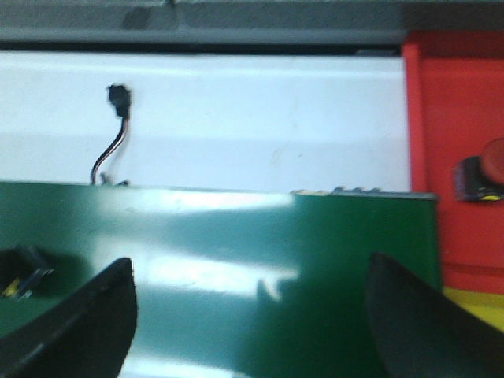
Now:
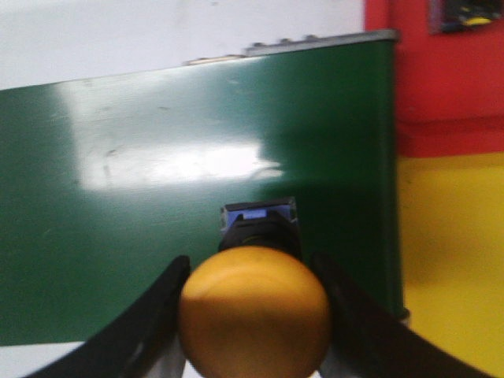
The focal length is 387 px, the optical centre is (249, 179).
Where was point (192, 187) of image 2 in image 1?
[283, 279]
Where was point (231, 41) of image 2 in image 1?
[309, 181]
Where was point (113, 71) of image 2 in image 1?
[221, 188]
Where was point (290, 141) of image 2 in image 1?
[358, 257]
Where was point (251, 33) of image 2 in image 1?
[326, 179]
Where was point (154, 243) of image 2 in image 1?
[247, 318]
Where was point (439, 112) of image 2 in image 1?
[463, 257]
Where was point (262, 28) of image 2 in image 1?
[333, 176]
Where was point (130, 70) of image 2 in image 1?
[233, 189]
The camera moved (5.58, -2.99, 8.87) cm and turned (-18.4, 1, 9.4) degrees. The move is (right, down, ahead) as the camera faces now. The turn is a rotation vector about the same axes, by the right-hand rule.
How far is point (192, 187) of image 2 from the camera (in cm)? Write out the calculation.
In image 1: (283, 279)
Lens distortion: small
Without the rotation = (283, 279) rotated by (18.4, -1, -9.4) degrees = (281, 147)
Parallax in x = 281 - 192 = 89 px
Pixels from centre = 281 - 249 = 32 px
Depth = (focal length * move right - pixels from centre * move ahead) / parallax = (387 * 5.58 - 32 * 8.87) / 89 = (2159.46 - 283.84) / 89 = 1875.62 / 89 = 21.1 cm
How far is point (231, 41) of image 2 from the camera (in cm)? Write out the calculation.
In image 1: (309, 181)
Lens distortion: small
Without the rotation = (309, 181) rotated by (18.4, -1, -9.4) degrees = (294, 43)
Parallax in x = 294 - 231 = 63 px
Pixels from centre = 294 - 249 = 45 px
Depth = (focal length * move right - pixels from centre * move ahead) / parallax = (387 * 5.58 - 45 * 8.87) / 63 = (2159.46 - 399.15) / 63 = 1760.31 / 63 = 27.9 cm
